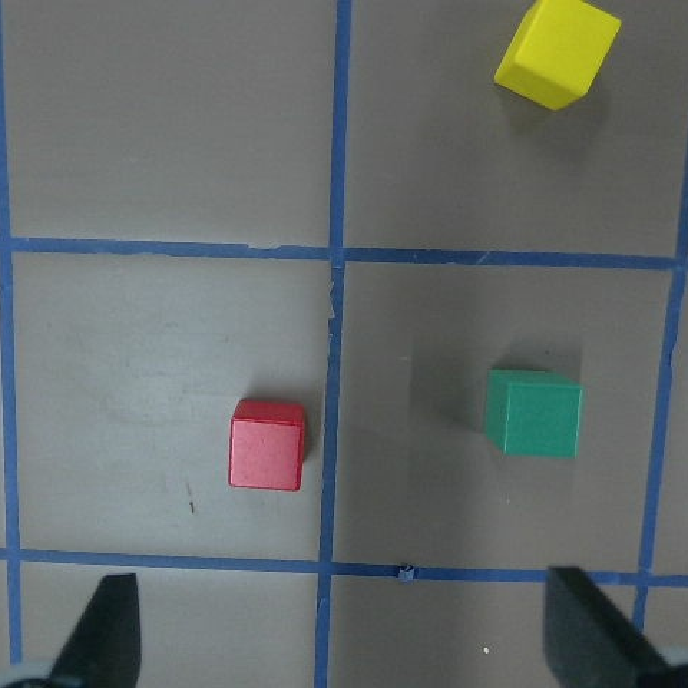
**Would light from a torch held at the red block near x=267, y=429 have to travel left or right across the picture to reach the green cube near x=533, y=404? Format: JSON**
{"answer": "right"}

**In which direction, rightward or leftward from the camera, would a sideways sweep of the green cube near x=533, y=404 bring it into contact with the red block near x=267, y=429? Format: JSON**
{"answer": "leftward"}

